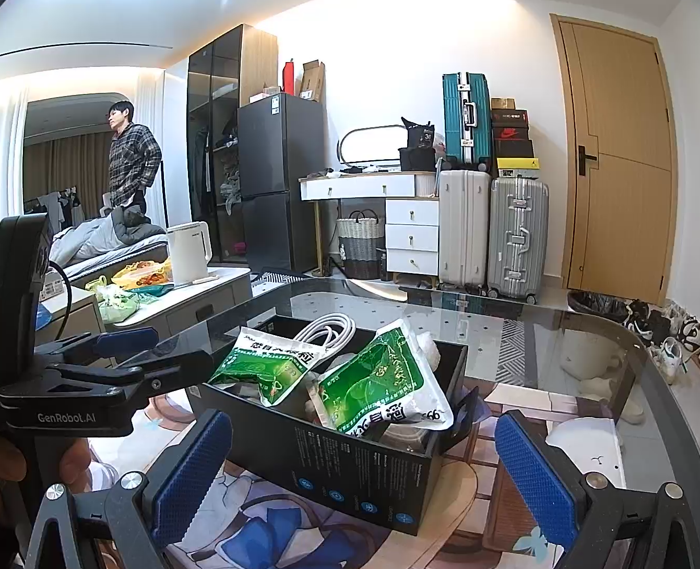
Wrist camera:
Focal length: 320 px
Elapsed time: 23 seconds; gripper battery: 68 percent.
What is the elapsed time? 23 seconds
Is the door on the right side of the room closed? Yes, the wooden door is closed.
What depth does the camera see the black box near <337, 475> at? Looks like 15.6 cm.
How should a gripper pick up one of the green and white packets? Grip it gently by an edge and lift slowly, so the packet doesn't tear or spill.
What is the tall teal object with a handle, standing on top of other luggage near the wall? It is a teal suitcase.
